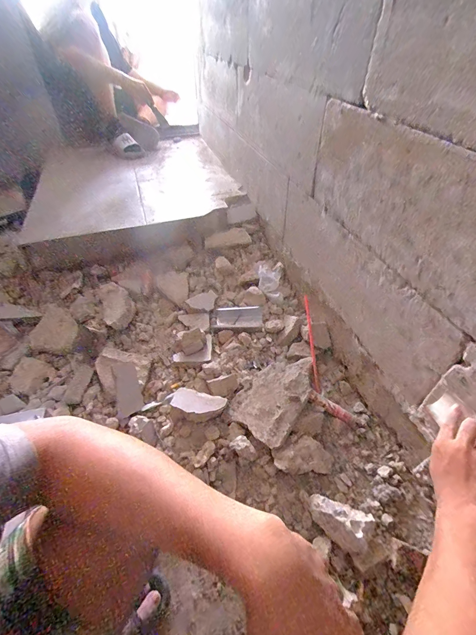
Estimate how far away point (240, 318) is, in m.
0.91
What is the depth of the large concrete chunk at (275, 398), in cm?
71.4
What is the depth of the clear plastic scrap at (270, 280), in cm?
98.2
